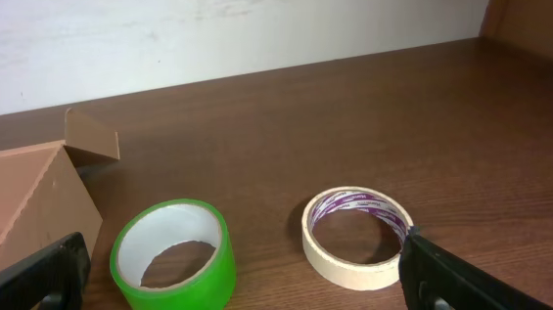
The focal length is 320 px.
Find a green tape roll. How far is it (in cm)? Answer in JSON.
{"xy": [179, 221], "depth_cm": 28.0}
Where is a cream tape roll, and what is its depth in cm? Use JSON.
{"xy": [355, 276], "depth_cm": 23.1}
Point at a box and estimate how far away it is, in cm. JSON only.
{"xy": [23, 215], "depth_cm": 21.3}
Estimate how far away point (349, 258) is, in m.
0.265
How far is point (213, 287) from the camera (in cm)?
22.0
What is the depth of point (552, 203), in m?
0.286
